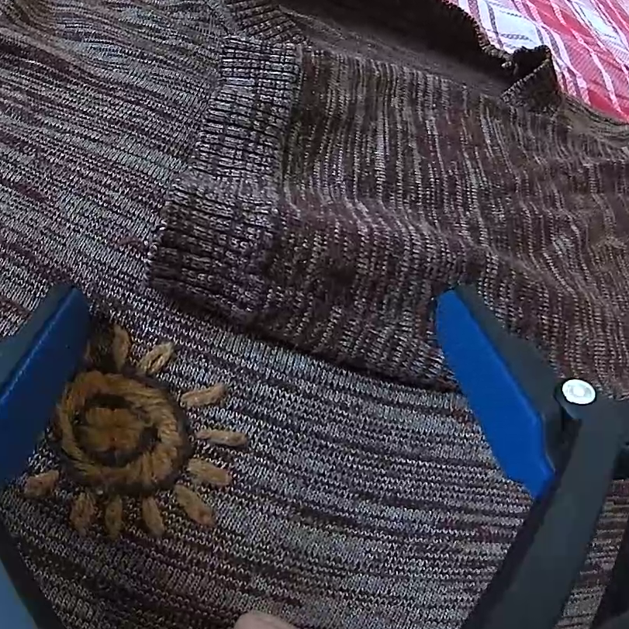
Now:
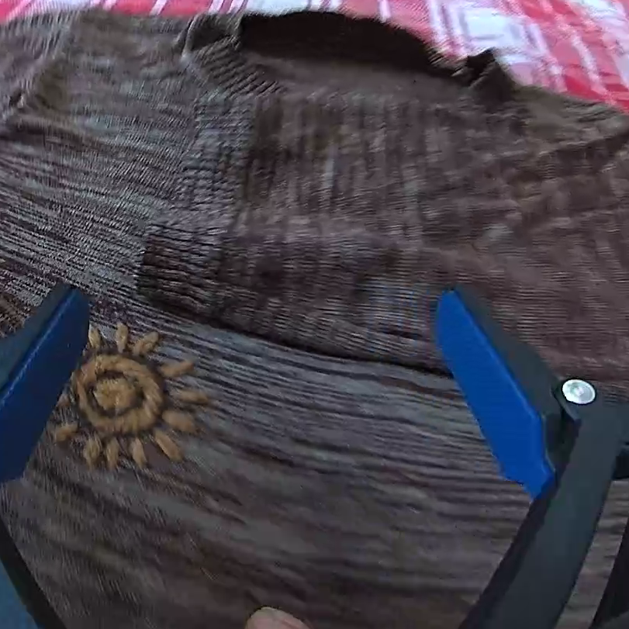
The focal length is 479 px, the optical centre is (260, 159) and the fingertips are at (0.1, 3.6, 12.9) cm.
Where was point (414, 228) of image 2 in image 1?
[481, 230]
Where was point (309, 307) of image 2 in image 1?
[379, 320]
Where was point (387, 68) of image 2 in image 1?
[423, 46]
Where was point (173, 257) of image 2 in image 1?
[205, 240]
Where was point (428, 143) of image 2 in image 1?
[484, 135]
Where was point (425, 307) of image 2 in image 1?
[508, 327]
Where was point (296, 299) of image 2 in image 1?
[364, 309]
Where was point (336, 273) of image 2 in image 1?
[412, 279]
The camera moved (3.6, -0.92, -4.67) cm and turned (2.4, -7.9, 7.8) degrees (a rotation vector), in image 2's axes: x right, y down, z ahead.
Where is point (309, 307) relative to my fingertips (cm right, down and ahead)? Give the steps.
Match in image 1: (379, 320)
Lens distortion: small
Corrected for the turn = (379, 320) rotated by (-2.4, 7.9, -7.8) degrees = (478, 328)
Shift in x = 478 - 309 = 169 px
Pixels from centre = 478 - 260 = 218 px
Depth = (focal length * move right - pixels from centre * move ahead) / shift = (479 * 3.6 - 218 * (-4.67)) / 169 = (1724.4 - (-1018.06)) / 169 = 2742.46 / 169 = 16.2 cm
Right of the camera: about 1.7 cm
Down from the camera: about 5.2 cm
From the fingertips = (right, down, depth) - fingertips = (1.7, 5.2, 16.2) - (0.1, 3.6, 12.9) = (1.6, 1.6, 3.3) cm
Would the fingertips close on that exact spot? no
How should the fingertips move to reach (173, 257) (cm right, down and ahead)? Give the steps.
Match in image 1: (205, 240)
Lens distortion: small
Corrected for the turn = (205, 240) rotated by (-2.4, 7.9, -7.8) degrees = (284, 263)
Shift in x = 284 - 173 = 111 px
Pixels from centre = 284 - 260 = 24 px
Depth = (focal length * move right - pixels from centre * move ahead) / shift = (479 * 3.6 - 24 * (-4.67)) / 111 = (1724.4 - (-112.08)) / 111 = 1836.48 / 111 = 16.5 cm
Right of the camera: about -3.1 cm
Down from the camera: about 3.5 cm
From the fingertips = (right, down, depth) - fingertips = (-3.1, 3.5, 16.5) - (0.1, 3.6, 12.9) = (-3.2, -0.1, 3.6) cm
Would the fingertips close on that exact spot? no
